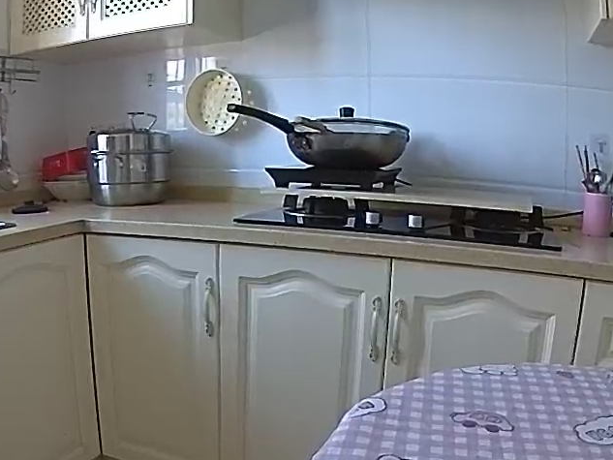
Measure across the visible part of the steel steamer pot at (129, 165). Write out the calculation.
Real size ≈ 26.3 cm
Edges: (86, 161), (169, 156)
Apparent size = √((169 - 86)² + (161 - 156)²) = 83 px
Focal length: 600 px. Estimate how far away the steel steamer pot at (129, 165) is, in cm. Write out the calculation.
Distance from the camera = focal length × real size / apparent size = 600 × 26.3 / 83 = 190.1 cm
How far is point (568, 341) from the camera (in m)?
1.043
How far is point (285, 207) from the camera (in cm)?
158.7
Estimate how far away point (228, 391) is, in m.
1.454
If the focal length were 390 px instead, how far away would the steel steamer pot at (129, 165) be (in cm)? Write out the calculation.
Distance from the camera = focal length × real size / apparent size = 390 × 26.3 / 83 = 123.6 cm
